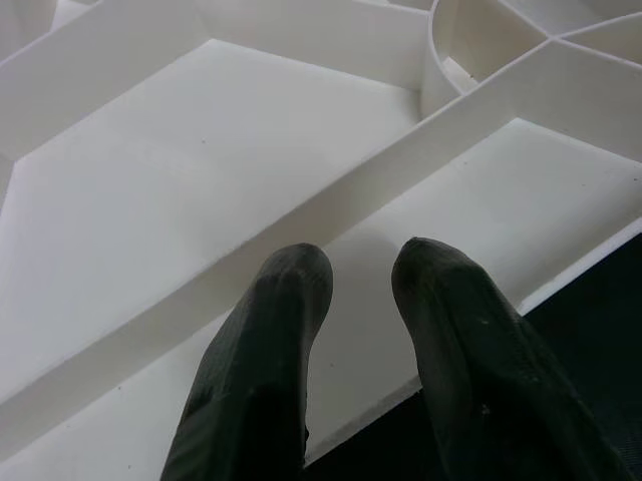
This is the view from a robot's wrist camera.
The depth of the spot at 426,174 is 142 mm.
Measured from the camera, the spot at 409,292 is 86 mm away.
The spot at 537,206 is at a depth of 137 mm.
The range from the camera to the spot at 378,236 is 133 mm.
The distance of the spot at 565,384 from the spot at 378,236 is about 81 mm.
